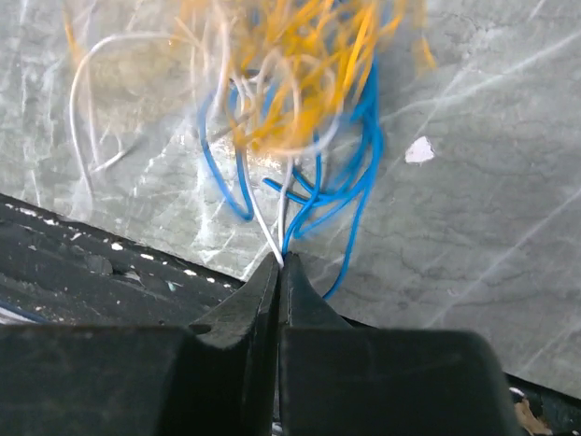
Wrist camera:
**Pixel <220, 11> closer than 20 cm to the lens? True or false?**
true

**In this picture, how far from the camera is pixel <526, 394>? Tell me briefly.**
Maybe 13.9 cm.

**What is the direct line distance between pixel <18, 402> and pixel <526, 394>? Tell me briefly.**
About 16.6 cm, straight-line.

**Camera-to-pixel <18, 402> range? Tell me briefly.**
3.0 cm, roughly.

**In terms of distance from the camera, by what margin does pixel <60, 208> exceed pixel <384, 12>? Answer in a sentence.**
The gap is 6.1 cm.

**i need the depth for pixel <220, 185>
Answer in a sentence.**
It's 15.0 cm away.

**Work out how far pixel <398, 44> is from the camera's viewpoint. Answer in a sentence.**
The camera is 11.8 cm from pixel <398, 44>.

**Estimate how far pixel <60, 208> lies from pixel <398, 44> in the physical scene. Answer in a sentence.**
I'd say 16.6 cm.

